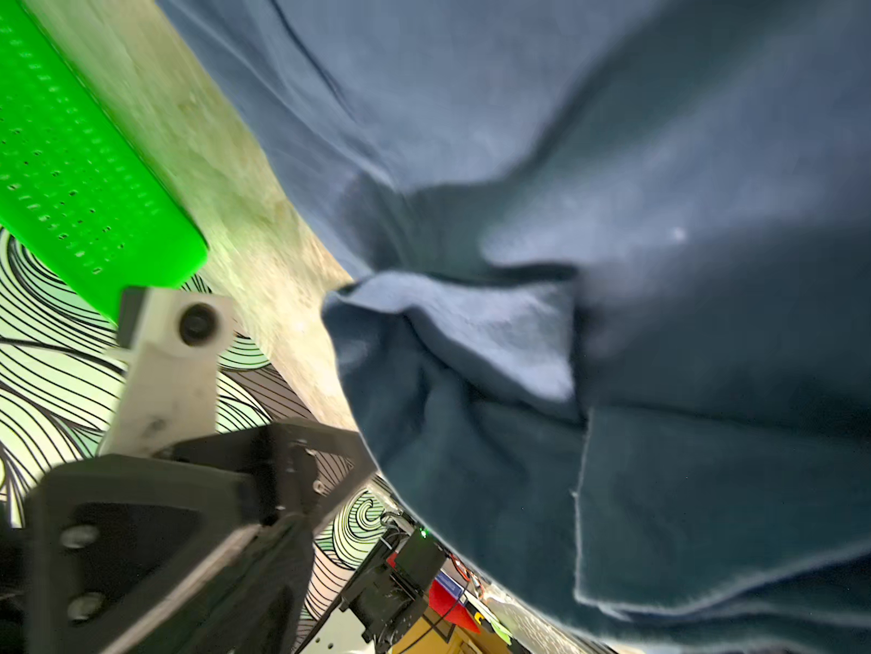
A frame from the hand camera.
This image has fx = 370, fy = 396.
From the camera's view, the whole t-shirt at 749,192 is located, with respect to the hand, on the right.
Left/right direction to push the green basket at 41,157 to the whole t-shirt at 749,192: right.
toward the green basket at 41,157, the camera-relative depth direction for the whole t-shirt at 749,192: farther
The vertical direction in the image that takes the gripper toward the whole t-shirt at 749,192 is up.
